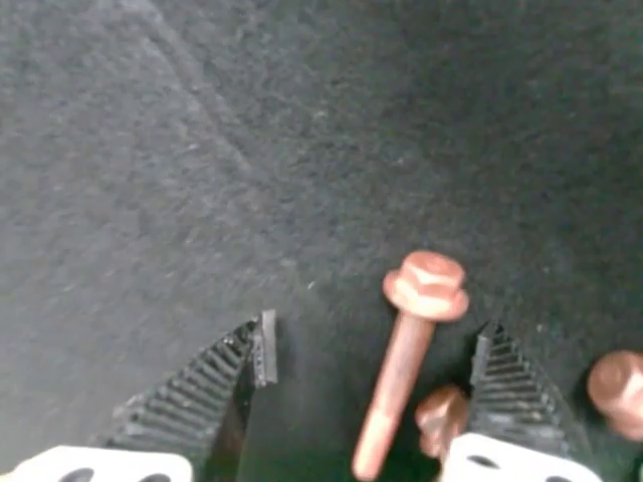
depth to the copper bolt at 410,351 (cm) ... 12
distance camera to the spot at pixel 96,235 (cm) ... 13
the spot at pixel 75,146 depth (from camera) (cm) ... 12
the spot at pixel 267,354 depth value (cm) ... 13
3D dist the copper bolt at 410,351 to the spot at pixel 96,235 (cm) ... 9
the spot at pixel 293,334 z distance from camera (cm) ... 13
